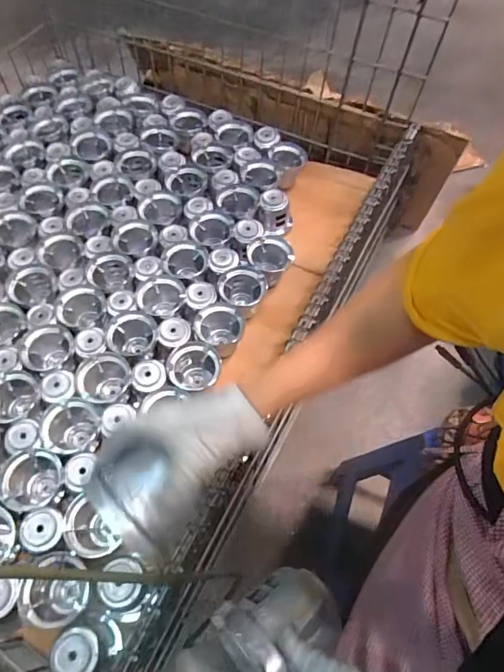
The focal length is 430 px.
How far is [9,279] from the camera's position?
2.633 ft

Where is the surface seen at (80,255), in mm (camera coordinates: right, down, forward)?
(-346, -156, 860)

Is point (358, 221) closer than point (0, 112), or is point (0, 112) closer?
point (358, 221)

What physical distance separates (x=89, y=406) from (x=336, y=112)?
2.641 ft

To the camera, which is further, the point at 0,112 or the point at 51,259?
the point at 0,112

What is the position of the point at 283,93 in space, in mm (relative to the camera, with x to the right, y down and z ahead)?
(65, -532, 997)

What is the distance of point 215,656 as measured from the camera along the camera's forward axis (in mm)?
824

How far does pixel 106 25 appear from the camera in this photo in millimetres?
1721

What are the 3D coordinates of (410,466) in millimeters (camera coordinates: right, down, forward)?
(228, 194, 636)

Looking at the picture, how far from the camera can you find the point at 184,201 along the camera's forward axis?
3.045 feet

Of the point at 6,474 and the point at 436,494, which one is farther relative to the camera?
the point at 6,474

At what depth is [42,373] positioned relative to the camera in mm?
716

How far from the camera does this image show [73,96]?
1.057 meters

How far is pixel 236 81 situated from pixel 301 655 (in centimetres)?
108.4

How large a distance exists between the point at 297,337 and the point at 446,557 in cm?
35.5

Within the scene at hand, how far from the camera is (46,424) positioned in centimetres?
66.5

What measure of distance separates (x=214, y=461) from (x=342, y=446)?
2.652 ft

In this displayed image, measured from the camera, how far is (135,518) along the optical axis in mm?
314

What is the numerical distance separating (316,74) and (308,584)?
984 mm

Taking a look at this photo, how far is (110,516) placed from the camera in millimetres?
317

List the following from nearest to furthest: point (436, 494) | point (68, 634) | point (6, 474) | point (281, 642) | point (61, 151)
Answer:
point (281, 642) → point (436, 494) → point (68, 634) → point (6, 474) → point (61, 151)

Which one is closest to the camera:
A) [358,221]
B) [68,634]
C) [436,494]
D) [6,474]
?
[436,494]

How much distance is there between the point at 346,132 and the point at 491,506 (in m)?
0.883
